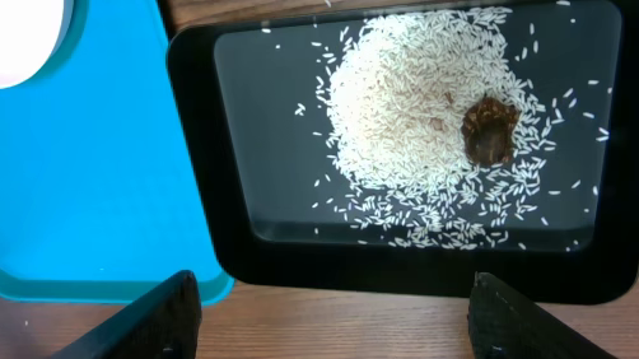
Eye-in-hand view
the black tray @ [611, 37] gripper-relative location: right 15.3 centimeters, then up 3.0 centimeters, then forward 16.0 centimeters
